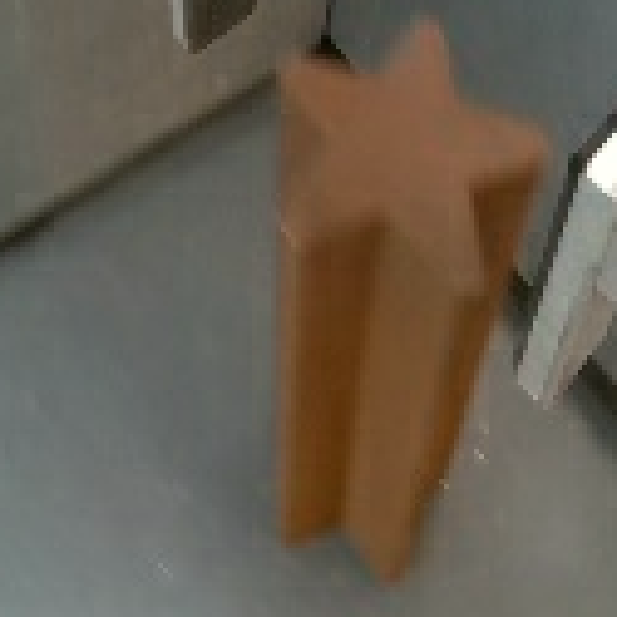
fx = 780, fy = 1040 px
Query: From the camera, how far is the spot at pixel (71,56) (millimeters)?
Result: 255mm
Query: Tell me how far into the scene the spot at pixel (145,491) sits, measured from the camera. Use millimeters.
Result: 220mm
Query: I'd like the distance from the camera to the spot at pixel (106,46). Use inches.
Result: 10.2in
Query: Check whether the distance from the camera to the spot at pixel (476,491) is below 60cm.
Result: yes
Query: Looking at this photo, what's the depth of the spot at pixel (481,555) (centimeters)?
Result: 21.7cm
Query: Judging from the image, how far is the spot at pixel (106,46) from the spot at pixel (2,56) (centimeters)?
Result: 3.3cm
